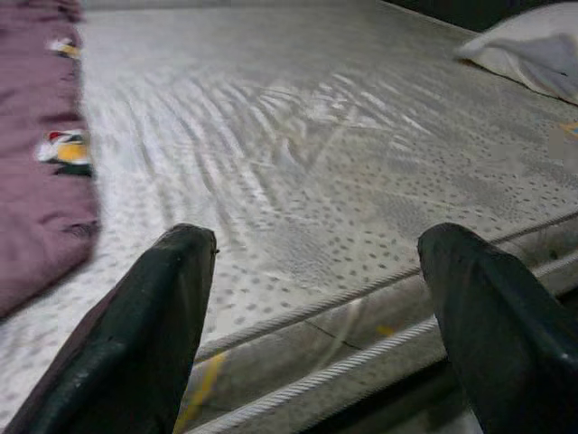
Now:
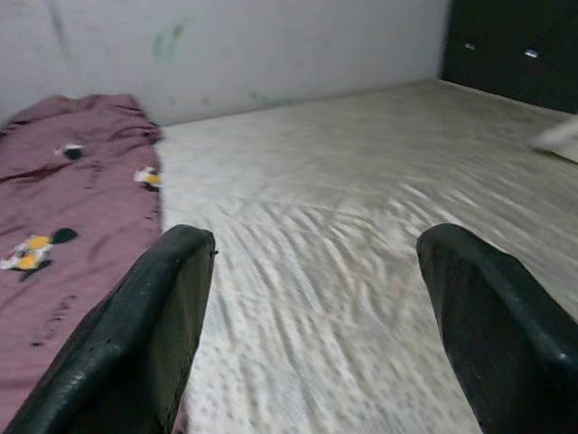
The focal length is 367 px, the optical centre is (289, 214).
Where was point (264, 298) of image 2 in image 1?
[186, 146]
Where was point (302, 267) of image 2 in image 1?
[227, 125]
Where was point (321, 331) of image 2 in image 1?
[240, 168]
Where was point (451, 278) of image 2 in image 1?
on the gripper
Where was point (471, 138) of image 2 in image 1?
[403, 47]
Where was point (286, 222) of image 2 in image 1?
[215, 93]
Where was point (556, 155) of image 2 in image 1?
[473, 62]
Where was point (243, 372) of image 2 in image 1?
[161, 196]
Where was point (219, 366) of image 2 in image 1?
[137, 191]
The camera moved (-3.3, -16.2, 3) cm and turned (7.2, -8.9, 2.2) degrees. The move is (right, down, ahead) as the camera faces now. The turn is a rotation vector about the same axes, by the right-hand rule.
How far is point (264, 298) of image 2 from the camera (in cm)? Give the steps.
Same point in image 1: (186, 146)
Lens distortion: small
With the camera's turn undone = (186, 146) rotated by (-7.2, 8.9, -2.2) degrees = (245, 197)
Disparity in y = 197 - 298 = -101 px
Pixels from centre = 197 - 214 = -17 px
Depth = (focal length × move down - pixels from centre × move ahead) / disparity = (367 × (-16.2) - (-17) × 3) / (-101) = (-5945.4 - (-51)) / (-101) = -5894.4 / (-101) = 58.4 cm
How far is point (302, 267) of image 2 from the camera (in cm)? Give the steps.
Same point in image 1: (227, 125)
Lens distortion: small
With the camera's turn undone = (227, 125) rotated by (-7.2, 8.9, -2.2) degrees = (283, 175)
Disparity in y = 175 - 267 = -92 px
Pixels from centre = 175 - 214 = -39 px
Depth = (focal length × move down - pixels from centre × move ahead) / disparity = (367 × (-16.2) - (-39) × 3) / (-92) = (-5945.4 - (-117)) / (-92) = -5828.4 / (-92) = 63.4 cm
